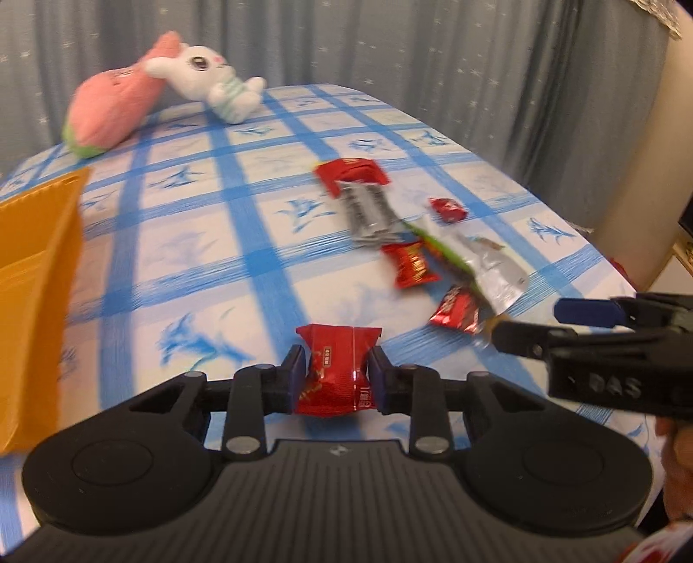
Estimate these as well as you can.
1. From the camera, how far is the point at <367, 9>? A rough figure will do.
61 cm
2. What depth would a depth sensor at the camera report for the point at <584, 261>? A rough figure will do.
27 cm
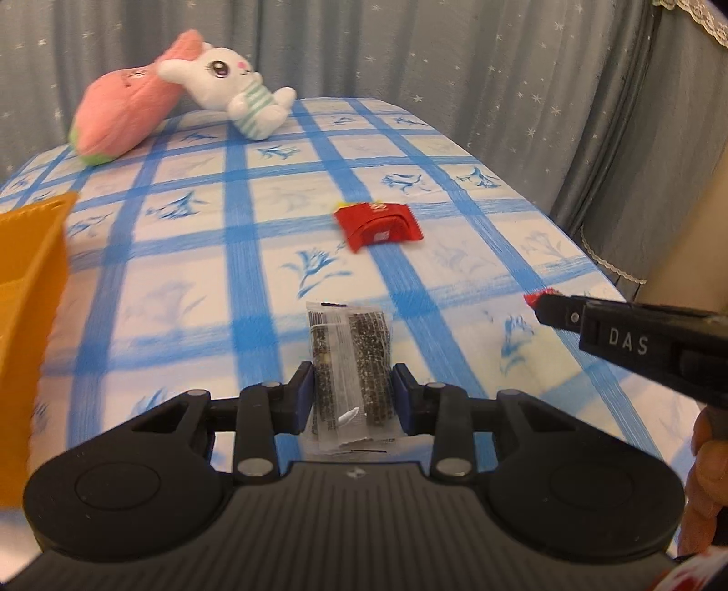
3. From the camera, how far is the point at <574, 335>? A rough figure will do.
23 cm
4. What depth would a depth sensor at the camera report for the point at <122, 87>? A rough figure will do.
32 cm
